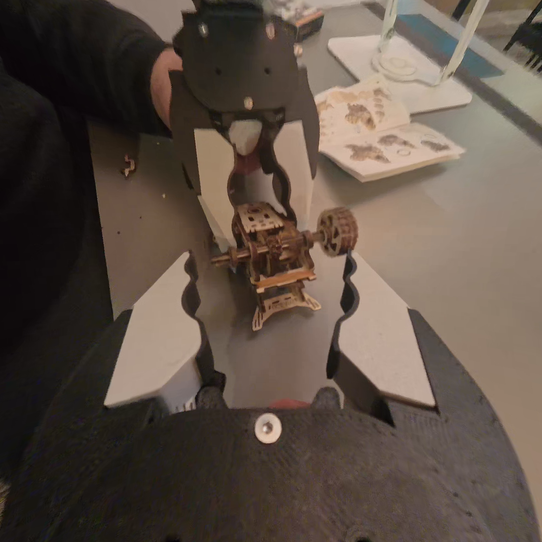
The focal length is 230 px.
1. Depth to the small loose wooden scrap seen at (130,167), please. Report lengths in cm.
24.1
2. Figure out whether the white flat-based stand seen at (410,73) or the spot at pixel (464,37) is nearer the camera.
spot at pixel (464,37)
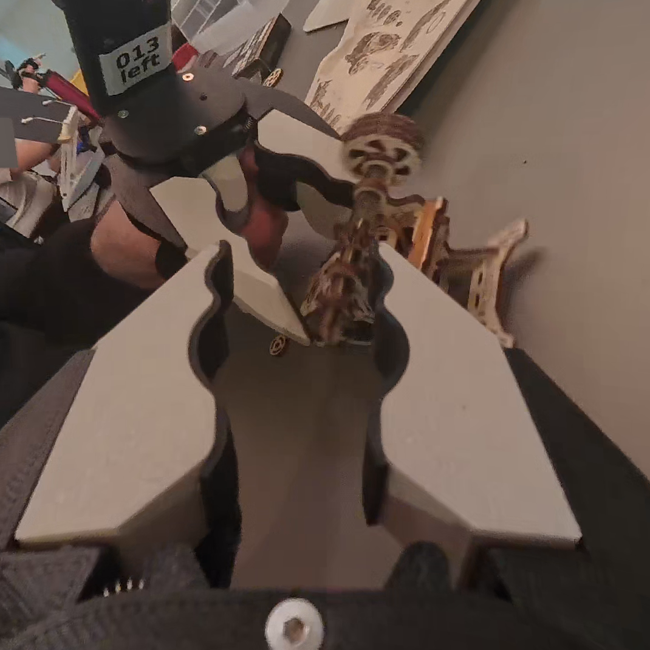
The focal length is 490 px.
3. Depth to the spot at pixel (290,132), please. Report lengths in cm.
23.2
4. Figure out whether the spot at pixel (547,48) or the wheel seen at (384,145) is nearer the camera.
wheel seen at (384,145)
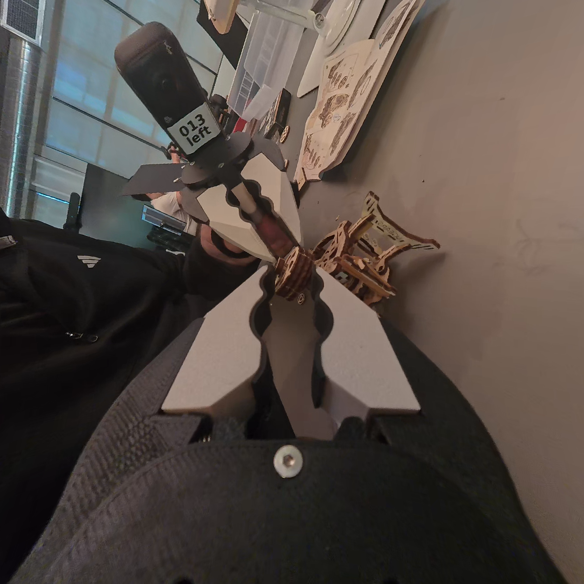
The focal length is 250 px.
5. Depth to the toothed wooden wheel seen at (293,278), please. Report lengths in cm.
13.7
6. Figure out whether the spot at pixel (65,11) or the grey table seen at (505,189) is nearer the camera.
grey table seen at (505,189)
